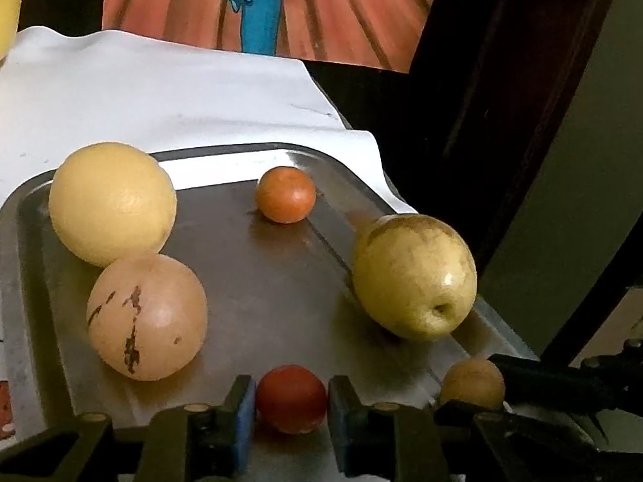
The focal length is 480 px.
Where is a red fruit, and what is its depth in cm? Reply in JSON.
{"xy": [290, 392], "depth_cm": 15.2}
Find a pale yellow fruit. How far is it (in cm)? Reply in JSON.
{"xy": [112, 195], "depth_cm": 18.2}
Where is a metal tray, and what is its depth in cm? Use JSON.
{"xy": [282, 303], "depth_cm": 21.6}
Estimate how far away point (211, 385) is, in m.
0.18
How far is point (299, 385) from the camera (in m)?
0.15
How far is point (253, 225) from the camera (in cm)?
25.5
